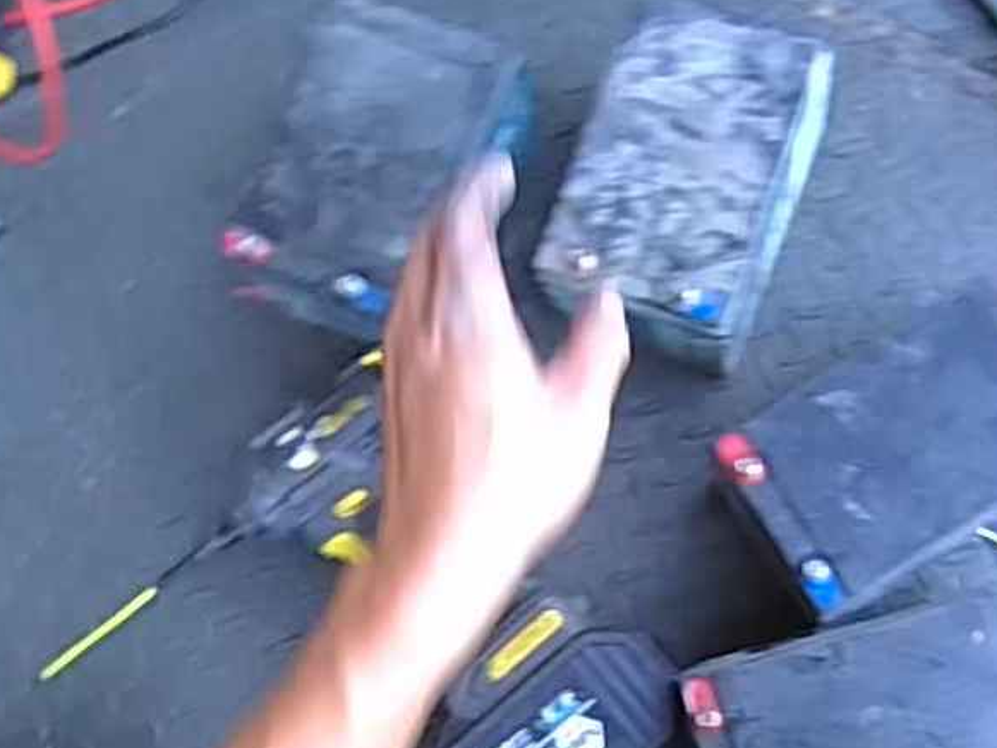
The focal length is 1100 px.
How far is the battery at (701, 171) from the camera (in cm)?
57.9
